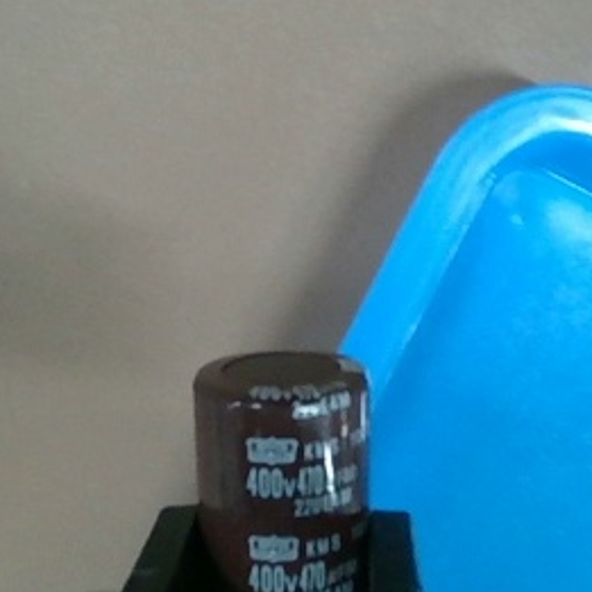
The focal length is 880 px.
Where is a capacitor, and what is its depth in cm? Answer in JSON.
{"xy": [277, 413], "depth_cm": 13.2}
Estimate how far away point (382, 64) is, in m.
0.254
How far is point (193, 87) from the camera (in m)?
0.250
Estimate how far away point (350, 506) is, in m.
0.140
